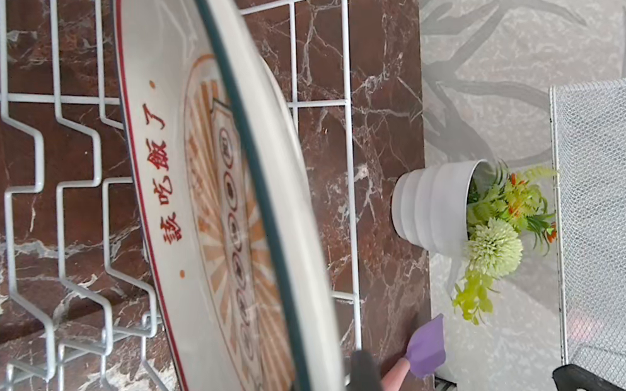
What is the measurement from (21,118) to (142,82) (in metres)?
0.14

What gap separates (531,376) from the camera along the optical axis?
0.69 meters

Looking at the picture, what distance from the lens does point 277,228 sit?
0.06 meters

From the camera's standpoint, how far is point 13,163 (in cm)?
26.8

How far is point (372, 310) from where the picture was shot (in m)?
0.57

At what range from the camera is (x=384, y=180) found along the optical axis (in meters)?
0.58

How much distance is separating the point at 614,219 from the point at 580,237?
0.05 meters

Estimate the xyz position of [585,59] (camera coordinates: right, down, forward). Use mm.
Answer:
(395, -183, 570)

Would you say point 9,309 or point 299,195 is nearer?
point 299,195

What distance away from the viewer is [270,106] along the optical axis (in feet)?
0.21

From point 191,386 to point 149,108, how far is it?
4.52 inches

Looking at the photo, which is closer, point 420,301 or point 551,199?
point 551,199

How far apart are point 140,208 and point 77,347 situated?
4.37 inches

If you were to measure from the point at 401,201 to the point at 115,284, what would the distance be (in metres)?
0.38

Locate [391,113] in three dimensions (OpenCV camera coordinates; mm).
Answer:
(113, -110, 592)

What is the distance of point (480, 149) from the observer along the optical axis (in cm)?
68.9

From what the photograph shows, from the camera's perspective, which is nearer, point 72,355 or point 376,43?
point 72,355

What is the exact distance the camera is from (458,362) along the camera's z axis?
772mm

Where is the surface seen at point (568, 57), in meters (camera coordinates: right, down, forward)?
(0.377, -0.190, 0.583)

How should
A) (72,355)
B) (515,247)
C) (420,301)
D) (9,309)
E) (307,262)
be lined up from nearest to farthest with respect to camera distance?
(307,262)
(9,309)
(72,355)
(515,247)
(420,301)

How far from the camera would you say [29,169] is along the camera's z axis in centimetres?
27.5

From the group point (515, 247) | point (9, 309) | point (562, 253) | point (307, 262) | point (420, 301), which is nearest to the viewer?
point (307, 262)

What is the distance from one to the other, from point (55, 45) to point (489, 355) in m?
0.73
